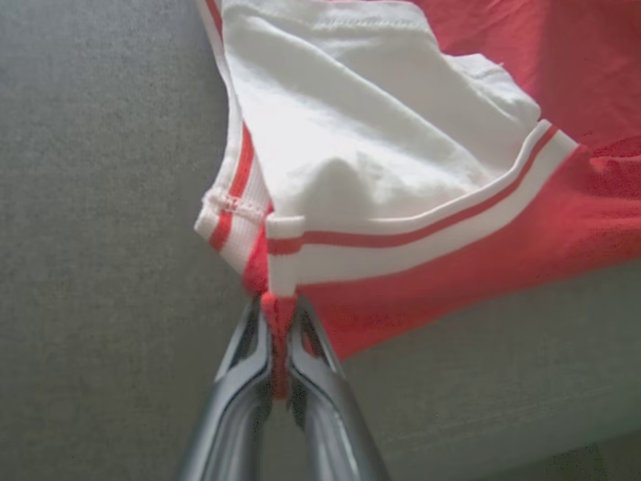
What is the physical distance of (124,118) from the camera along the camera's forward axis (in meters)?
0.136

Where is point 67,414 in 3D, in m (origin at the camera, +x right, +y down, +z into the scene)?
(-0.077, 0.053, 0.110)

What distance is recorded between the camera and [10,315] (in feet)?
0.356

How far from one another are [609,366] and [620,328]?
0.061ft

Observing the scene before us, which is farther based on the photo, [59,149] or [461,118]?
[461,118]

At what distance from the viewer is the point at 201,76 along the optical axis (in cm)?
15.1

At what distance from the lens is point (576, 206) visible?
19.1cm

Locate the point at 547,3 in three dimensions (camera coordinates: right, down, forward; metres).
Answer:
(0.119, -0.124, 0.214)

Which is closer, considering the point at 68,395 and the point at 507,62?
the point at 68,395

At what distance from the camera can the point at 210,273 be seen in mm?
132

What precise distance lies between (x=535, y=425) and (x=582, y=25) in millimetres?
207

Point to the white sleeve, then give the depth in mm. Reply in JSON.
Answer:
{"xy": [360, 126], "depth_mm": 141}

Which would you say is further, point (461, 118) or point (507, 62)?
point (507, 62)

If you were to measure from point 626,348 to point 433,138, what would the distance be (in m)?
0.144

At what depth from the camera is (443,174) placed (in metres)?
0.141

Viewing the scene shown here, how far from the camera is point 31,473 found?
0.343ft

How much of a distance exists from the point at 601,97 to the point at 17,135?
269mm

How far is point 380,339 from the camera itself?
15.0cm
